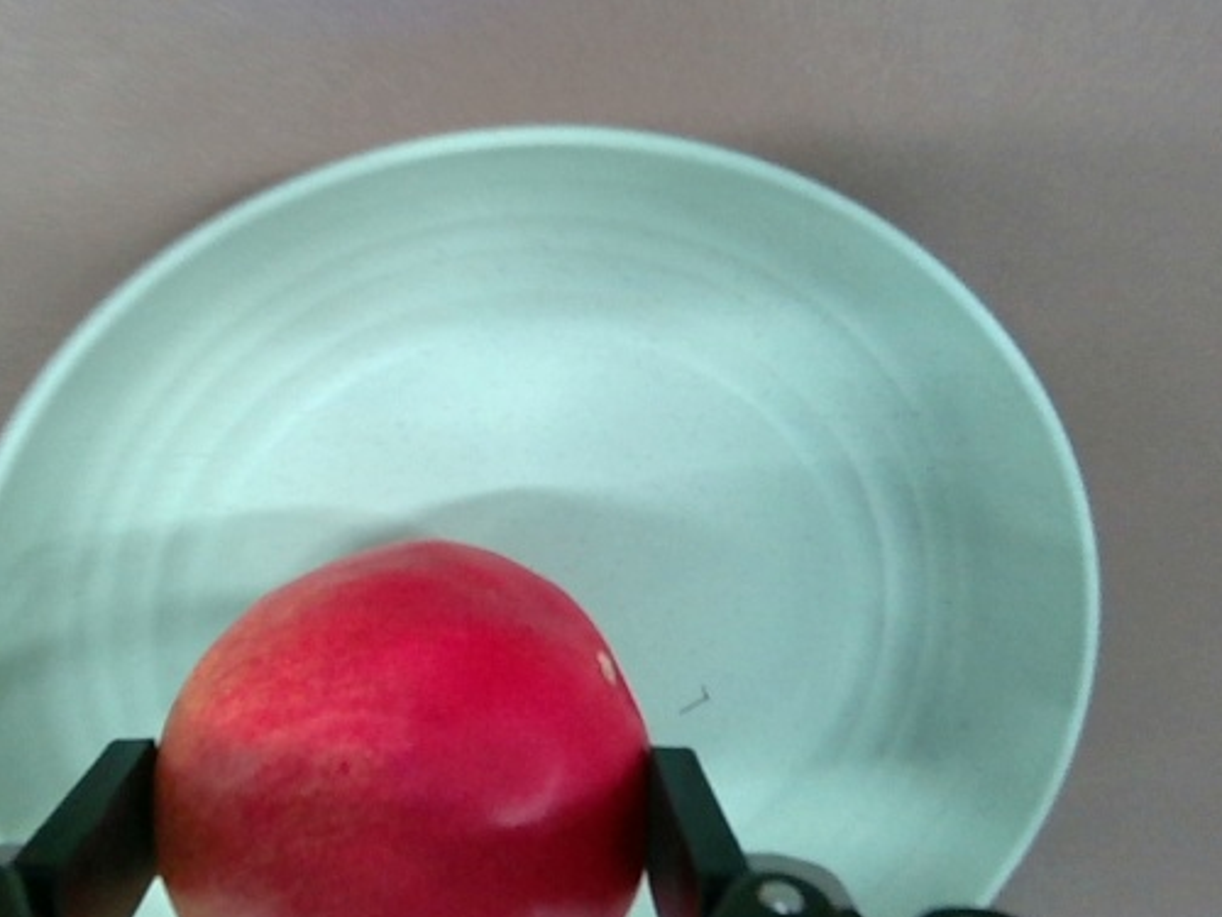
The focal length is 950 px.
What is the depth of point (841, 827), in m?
0.22
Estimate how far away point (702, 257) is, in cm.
18.0
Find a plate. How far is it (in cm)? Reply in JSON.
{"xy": [631, 363], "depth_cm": 19.0}
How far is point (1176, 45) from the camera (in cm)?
18.3
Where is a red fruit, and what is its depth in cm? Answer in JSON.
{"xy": [404, 749], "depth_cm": 12.9}
